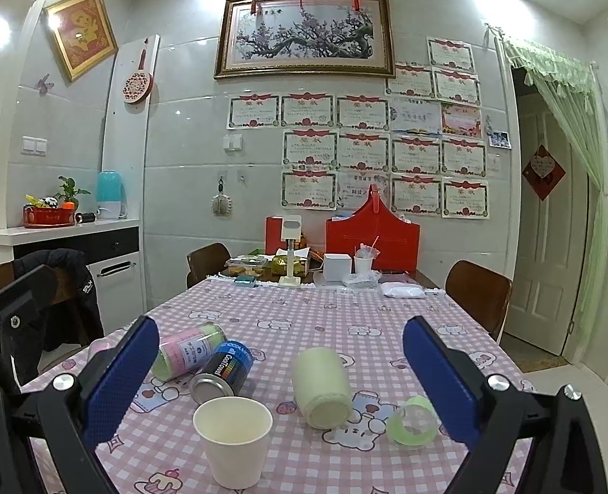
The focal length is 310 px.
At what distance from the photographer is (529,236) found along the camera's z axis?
6.469 feet

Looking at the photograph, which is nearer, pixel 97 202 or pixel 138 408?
pixel 138 408

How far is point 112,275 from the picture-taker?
1.387m

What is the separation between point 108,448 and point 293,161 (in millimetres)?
1423

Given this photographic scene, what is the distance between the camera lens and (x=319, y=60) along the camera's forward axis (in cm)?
138.6

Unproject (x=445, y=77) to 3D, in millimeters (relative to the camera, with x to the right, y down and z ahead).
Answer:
(779, -886, 1329)

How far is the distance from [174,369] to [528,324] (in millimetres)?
2543

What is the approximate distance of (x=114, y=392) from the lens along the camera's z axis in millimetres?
72

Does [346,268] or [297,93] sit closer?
[346,268]

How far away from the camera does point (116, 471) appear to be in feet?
0.712

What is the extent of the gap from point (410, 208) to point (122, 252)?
1.544 meters

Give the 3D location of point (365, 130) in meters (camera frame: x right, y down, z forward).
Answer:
(0.313, -0.573, 1.429)

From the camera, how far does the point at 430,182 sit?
4.680 ft

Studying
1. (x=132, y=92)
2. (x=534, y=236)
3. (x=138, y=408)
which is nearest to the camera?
(x=138, y=408)

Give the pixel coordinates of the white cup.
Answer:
(233, 440)

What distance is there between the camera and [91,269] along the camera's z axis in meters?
1.225

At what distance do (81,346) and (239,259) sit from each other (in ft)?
2.619

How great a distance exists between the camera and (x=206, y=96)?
1490 mm
